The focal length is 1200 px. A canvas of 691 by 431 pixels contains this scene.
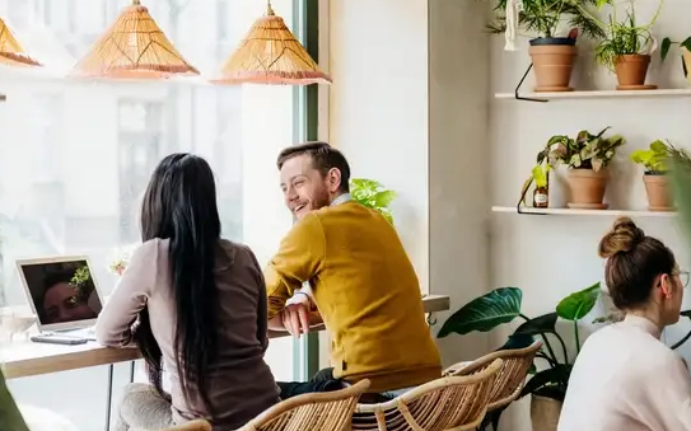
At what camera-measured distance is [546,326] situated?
428 cm

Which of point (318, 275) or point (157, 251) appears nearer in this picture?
point (157, 251)

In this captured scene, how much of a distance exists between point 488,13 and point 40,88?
6.10 feet

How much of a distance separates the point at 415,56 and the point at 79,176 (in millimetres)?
1371

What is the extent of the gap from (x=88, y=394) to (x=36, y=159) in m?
0.76

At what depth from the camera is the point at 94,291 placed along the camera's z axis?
3.48 m

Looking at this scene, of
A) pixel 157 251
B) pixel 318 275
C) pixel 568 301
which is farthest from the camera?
pixel 568 301

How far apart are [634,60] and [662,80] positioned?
0.19 m

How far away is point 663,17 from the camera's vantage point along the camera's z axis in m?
4.34

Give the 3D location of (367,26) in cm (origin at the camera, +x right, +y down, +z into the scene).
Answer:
(8, -71, 449)

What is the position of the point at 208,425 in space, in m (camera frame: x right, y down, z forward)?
(-0.29, 0.44, 2.51)

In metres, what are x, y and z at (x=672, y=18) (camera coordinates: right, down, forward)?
(1.17, -0.70, 4.32)

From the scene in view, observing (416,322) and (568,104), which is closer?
(416,322)

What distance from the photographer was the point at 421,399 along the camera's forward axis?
10.6ft

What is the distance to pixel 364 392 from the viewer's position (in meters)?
3.25

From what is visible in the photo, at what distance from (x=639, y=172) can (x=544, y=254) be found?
49 centimetres

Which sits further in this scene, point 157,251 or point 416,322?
point 416,322

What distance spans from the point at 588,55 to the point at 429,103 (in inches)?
24.7

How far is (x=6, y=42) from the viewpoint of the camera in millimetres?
3115

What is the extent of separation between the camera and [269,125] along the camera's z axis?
441 centimetres

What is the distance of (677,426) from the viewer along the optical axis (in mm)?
2734

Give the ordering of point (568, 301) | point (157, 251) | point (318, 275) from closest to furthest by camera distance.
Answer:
point (157, 251) < point (318, 275) < point (568, 301)

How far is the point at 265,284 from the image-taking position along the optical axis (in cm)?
327
